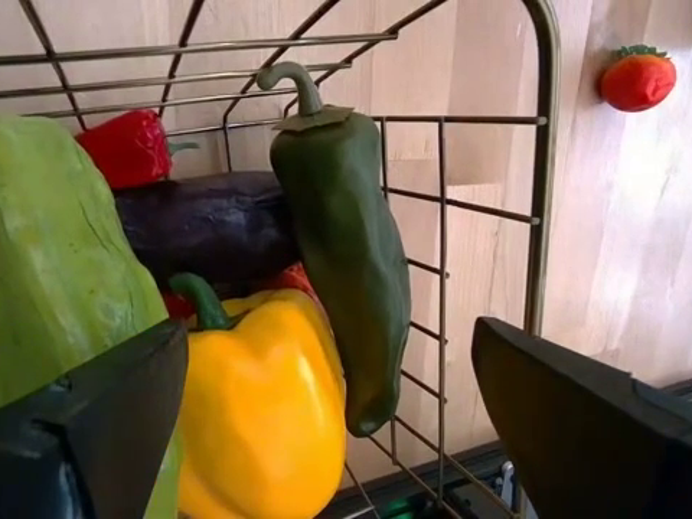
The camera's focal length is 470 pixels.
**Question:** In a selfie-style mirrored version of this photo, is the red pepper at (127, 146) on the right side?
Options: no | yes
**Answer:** yes

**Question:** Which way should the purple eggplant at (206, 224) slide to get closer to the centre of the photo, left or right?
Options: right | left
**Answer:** right

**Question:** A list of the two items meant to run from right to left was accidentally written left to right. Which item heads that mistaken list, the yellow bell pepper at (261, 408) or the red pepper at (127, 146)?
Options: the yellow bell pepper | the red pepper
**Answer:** the red pepper

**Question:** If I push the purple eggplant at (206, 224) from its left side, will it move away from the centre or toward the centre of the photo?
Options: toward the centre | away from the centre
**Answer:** toward the centre

